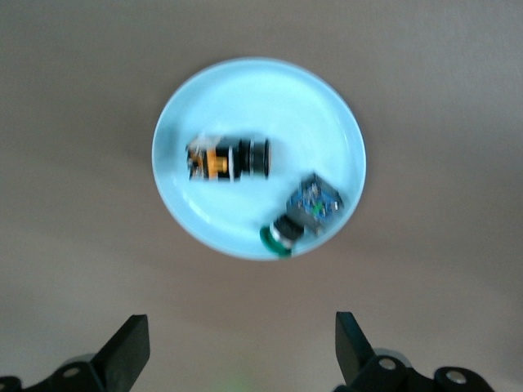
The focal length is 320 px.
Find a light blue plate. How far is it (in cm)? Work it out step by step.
Location: (260, 98)
Opposite edges: (152, 158), (364, 158)
Apparent size = 364 - 152 = 212 px
True size ≈ 18.2 cm
Depth = focal length · true size / apparent size = 320 · 18.2 / 212 = 27.5 cm
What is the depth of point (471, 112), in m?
0.255
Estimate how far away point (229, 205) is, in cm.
31.1
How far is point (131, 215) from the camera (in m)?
0.330
